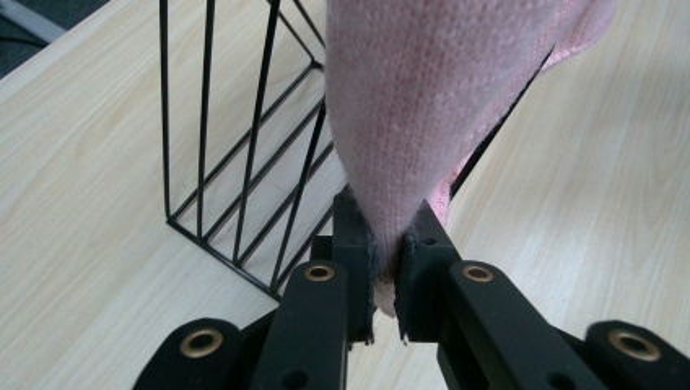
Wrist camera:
In camera coordinates, the spot at pixel (57, 28) has a depth of 49.5 in.
Between the spot at pixel (80, 41) and the spot at pixel (663, 293), the nearer to the camera turns out to be the spot at pixel (663, 293).
The image puts the spot at pixel (542, 268) at a depth of 10.4 in.
Of the spot at pixel (308, 251) and the spot at pixel (279, 109), the one nearer the lens is the spot at pixel (308, 251).
In camera coordinates, the spot at pixel (529, 90) has a depth of 13.1 in.
The real-world distance between the spot at pixel (529, 90) and the spot at pixel (542, 268) is approximately 6.8 in.
Between the spot at pixel (279, 109) and the spot at pixel (80, 41), the distance is 8.3 in.
